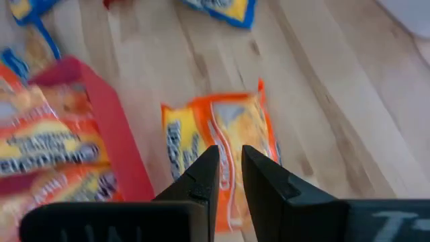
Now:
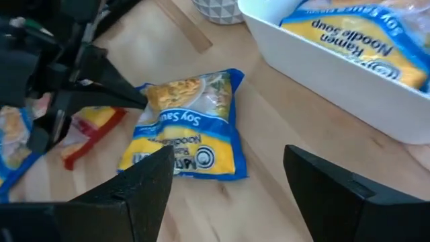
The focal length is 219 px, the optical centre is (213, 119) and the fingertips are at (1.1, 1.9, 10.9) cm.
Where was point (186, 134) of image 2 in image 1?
out of view
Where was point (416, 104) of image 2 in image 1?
out of view
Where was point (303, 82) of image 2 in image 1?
out of view
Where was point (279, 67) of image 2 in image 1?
out of view
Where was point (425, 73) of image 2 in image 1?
out of view
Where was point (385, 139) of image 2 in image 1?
[400, 31]
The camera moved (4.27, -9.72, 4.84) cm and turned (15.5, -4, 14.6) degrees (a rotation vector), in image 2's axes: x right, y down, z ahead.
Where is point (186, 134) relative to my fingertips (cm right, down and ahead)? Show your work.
Same point in image 1: out of view, so can't triangulate
Depth by eye: about 21.5 cm
Right of the camera = (x - centre x) * depth / focal length = (186 - 213) * 21.5 / 219 = -2.7 cm
Down from the camera = (y - centre y) * depth / focal length = (134 - 119) * 21.5 / 219 = 1.5 cm
Offset = (right, down, depth) - fingertips = (-2.7, 1.5, 21.5) - (1.1, 1.9, 10.9) = (-3.8, -0.4, 10.6) cm
Between the fingers? no
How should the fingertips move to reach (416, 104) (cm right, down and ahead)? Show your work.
Same point in image 1: out of view, so can't triangulate
Depth by eye: about 12.8 cm
Right of the camera: about 12.1 cm
Down from the camera: about -0.9 cm
Offset = (right, down, depth) - fingertips = (12.1, -0.9, 12.8) - (1.1, 1.9, 10.9) = (11.0, -2.8, 1.9) cm
Between the fingers? no
